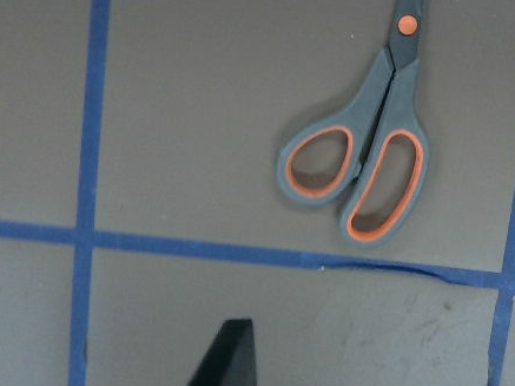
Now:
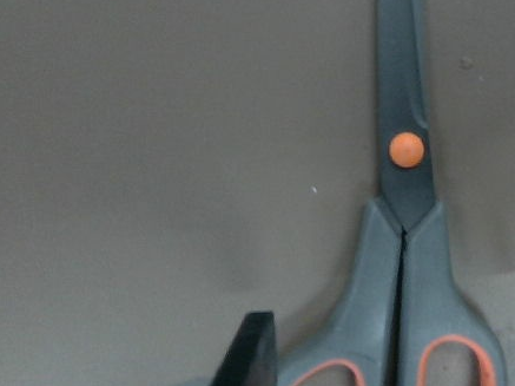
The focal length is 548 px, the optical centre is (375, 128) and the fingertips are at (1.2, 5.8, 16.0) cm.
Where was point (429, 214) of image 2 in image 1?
[410, 63]
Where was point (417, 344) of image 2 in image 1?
[387, 129]
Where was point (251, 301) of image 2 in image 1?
[301, 84]
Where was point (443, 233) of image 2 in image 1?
[416, 75]
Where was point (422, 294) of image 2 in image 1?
[396, 104]
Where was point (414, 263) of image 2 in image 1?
[396, 87]
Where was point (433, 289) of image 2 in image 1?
[402, 103]
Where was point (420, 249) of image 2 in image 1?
[401, 80]
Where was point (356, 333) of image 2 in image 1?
[355, 115]
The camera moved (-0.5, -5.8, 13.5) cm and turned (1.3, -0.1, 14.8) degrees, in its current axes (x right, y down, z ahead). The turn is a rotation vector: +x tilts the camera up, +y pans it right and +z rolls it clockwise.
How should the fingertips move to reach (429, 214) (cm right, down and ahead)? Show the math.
Same point in image 1: (410, 63)
Lens distortion: small
With the camera's turn undone = (410, 63) rotated by (-1.3, 0.1, -14.8) degrees = (395, 69)
Parallax in y = 69 - 214 = -145 px
Pixels from centre = 69 - 128 = -59 px
Depth = (focal length * move down - pixels from centre * move ahead) / parallax = (548 * (-5.8) - (-59) * 13.5) / (-145) = (-3178.4 - (-796.5)) / (-145) = -2381.9 / (-145) = 16.4 cm
Right of the camera = (x - centre x) * depth / focal length = (429 - 375) * 16.4 / 548 = 1.6 cm
Down from the camera = (y - centre y) * depth / focal length = (214 - 128) * 16.4 / 548 = 2.6 cm
From the fingertips = (right, down, depth) - fingertips = (1.6, 2.6, 16.4) - (1.2, 5.8, 16.0) = (0.4, -3.2, 0.4) cm
Is that point where the fingertips would close? no
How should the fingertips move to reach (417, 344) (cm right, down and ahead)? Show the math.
Same point in image 1: (387, 129)
Lens distortion: small
With the camera's turn undone = (387, 129) rotated by (-1.3, 0.1, -14.8) degrees = (389, 138)
Parallax in y = 138 - 344 = -206 px
Pixels from centre = 138 - 128 = 10 px
Depth = (focal length * move down - pixels from centre * move ahead) / parallax = (548 * (-5.8) - 10 * 13.5) / (-206) = (-3178.4 - 135) / (-206) = -3313.4 / (-206) = 16.1 cm
Right of the camera = (x - centre x) * depth / focal length = (417 - 375) * 16.1 / 548 = 1.2 cm
Down from the camera = (y - centre y) * depth / focal length = (344 - 128) * 16.1 / 548 = 6.3 cm
From the fingertips = (right, down, depth) - fingertips = (1.2, 6.3, 16.1) - (1.2, 5.8, 16.0) = (0.0, 0.5, 0.1) cm
Is that point where the fingertips would close? yes
